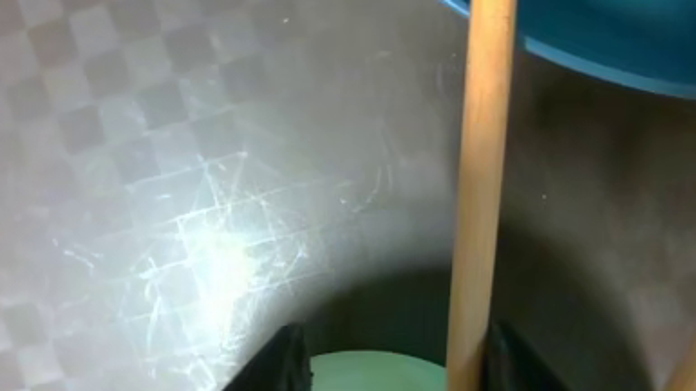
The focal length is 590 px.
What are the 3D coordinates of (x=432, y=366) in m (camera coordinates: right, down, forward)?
(0.023, 0.046, 0.159)

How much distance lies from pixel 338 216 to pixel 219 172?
1.38 inches

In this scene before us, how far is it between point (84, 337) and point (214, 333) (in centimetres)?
4.0

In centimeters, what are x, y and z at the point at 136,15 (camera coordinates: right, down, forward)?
(-5.7, -4.9, 15.9)

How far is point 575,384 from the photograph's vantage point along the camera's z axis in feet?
0.523

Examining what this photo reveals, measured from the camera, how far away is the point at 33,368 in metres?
0.185

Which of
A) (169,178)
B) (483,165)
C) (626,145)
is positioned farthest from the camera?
(169,178)

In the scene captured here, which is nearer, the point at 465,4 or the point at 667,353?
the point at 465,4

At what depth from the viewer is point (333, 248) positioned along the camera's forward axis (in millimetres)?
163

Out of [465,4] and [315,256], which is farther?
[315,256]

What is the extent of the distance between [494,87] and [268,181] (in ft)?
0.304

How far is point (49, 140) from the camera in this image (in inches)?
6.69

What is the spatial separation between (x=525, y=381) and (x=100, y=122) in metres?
0.137

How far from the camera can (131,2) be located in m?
0.159

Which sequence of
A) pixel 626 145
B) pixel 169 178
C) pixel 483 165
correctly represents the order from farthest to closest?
pixel 169 178 → pixel 626 145 → pixel 483 165

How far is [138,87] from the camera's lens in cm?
16.3

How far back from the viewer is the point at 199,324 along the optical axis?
0.174m

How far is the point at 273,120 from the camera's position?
0.159m

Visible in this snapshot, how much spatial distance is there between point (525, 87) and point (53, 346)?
0.156 meters

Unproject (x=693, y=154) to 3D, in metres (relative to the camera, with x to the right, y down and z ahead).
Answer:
(0.088, -0.010, 0.143)

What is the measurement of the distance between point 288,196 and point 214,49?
0.145 feet

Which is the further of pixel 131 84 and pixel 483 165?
pixel 131 84

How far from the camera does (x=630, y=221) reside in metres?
0.149
